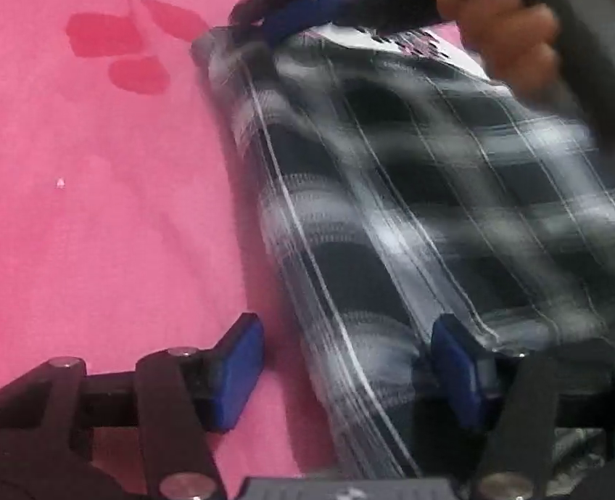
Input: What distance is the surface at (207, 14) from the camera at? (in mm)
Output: 312
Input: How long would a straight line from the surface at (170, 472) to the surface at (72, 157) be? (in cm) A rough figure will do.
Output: 14
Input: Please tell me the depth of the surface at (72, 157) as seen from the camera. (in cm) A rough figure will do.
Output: 17
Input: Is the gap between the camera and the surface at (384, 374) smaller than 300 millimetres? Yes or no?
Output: yes
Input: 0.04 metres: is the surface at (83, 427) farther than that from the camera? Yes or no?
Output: yes
